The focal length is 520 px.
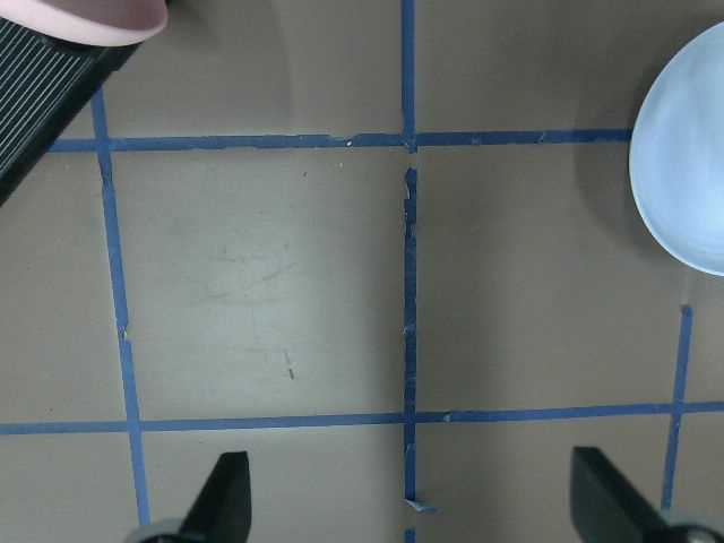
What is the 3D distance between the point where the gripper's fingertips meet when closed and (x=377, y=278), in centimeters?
28.4

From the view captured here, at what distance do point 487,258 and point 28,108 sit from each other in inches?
14.50

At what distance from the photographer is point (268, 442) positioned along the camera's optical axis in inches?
18.36

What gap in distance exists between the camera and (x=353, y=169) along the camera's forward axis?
419 mm

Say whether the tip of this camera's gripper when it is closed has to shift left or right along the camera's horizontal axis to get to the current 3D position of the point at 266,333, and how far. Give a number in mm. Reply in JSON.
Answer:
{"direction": "left", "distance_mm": 96}

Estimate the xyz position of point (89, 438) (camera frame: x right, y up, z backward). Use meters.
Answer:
(-0.242, -0.145, -0.460)

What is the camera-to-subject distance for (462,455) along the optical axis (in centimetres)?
47.5

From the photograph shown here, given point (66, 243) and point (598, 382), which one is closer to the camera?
point (66, 243)

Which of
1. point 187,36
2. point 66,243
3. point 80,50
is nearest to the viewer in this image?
point 80,50

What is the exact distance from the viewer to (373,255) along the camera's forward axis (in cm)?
43.4

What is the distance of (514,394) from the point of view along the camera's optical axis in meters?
0.46

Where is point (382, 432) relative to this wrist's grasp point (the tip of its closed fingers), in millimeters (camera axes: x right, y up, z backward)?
(3, -84, -307)

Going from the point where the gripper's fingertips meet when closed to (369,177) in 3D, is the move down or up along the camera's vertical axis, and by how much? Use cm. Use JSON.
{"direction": "up", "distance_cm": 13.5}

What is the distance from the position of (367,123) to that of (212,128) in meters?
0.12

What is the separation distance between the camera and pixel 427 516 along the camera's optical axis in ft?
1.60

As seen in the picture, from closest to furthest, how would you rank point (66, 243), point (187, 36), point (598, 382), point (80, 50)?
1. point (80, 50)
2. point (187, 36)
3. point (66, 243)
4. point (598, 382)

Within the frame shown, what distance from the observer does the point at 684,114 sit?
16.37 inches

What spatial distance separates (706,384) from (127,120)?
21.20 inches

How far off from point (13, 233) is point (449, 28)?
0.38 m

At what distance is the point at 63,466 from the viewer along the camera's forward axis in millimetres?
465

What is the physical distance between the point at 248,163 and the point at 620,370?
36.5cm

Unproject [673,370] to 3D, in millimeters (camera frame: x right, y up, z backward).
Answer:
(273, -86, -464)

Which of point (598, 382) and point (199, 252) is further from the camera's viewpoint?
point (598, 382)

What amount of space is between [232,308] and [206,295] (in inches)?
0.93

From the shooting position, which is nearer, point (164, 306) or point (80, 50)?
point (80, 50)

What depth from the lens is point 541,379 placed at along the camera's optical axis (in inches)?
18.19

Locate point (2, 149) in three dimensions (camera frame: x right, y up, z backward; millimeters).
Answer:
(-270, 92, -389)
